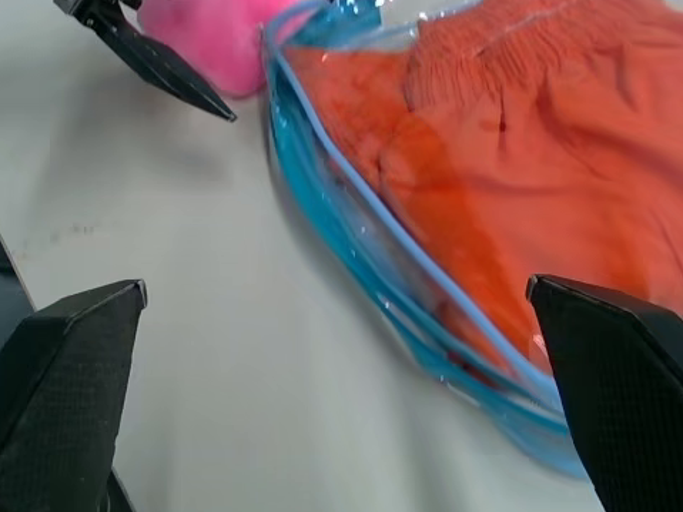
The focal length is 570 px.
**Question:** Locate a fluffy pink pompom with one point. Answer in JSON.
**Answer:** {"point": [224, 7]}

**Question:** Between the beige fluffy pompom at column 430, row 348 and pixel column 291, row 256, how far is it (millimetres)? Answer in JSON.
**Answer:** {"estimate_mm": null}

